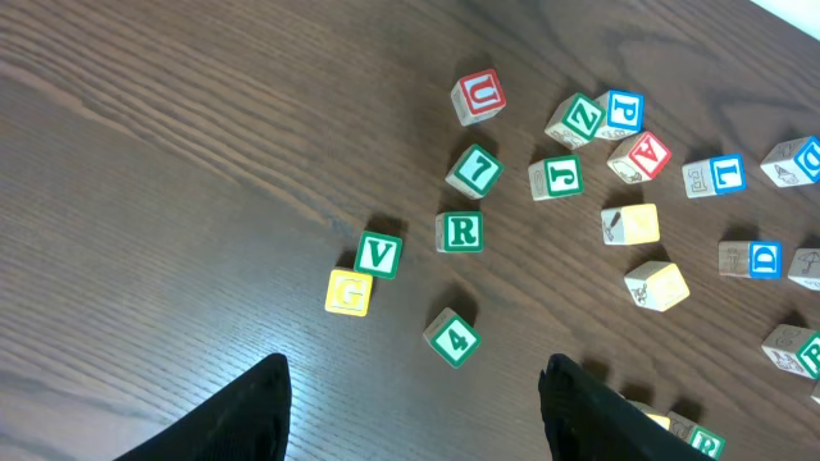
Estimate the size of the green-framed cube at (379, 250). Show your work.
Actual span ≈ 3.1 cm
Endpoints: (374, 276), (383, 234)
Span in pixels = √((383 − 374)² + (276 − 234)²) = 43 px
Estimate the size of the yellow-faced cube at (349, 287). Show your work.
Actual span ≈ 3.1 cm
Endpoints: (345, 314), (353, 271)
Span in pixels = √((353 − 345)² + (314 − 271)²) = 44 px
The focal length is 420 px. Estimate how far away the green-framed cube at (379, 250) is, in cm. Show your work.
Distance from the camera = focal length × actual span ÷ span in pixels = 420 × 3.1 ÷ 43 = 30.3 cm
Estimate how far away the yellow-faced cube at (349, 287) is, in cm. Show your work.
Distance from the camera = focal length × actual span ÷ span in pixels = 420 × 3.1 ÷ 44 = 29.6 cm
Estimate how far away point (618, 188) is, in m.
0.360
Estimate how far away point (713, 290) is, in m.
0.370
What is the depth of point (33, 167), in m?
0.303
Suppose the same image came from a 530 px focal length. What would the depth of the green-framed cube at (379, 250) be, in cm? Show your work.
Distance from the camera = focal length × actual span ÷ span in pixels = 530 × 3.1 ÷ 43 = 38.2 cm
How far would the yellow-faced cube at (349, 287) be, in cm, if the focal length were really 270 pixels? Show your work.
Distance from the camera = focal length × actual span ÷ span in pixels = 270 × 3.1 ÷ 44 = 19.0 cm
